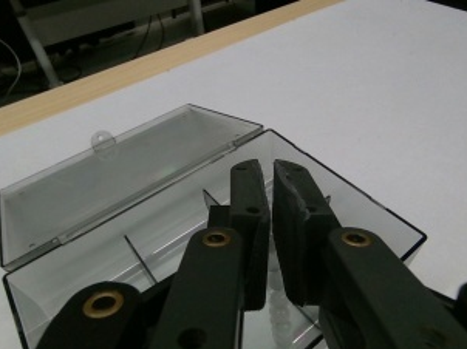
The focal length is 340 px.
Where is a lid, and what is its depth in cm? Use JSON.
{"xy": [65, 199], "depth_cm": 25.7}
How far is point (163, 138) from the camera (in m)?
0.305
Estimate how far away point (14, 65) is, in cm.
158.2
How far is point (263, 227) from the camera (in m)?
0.084
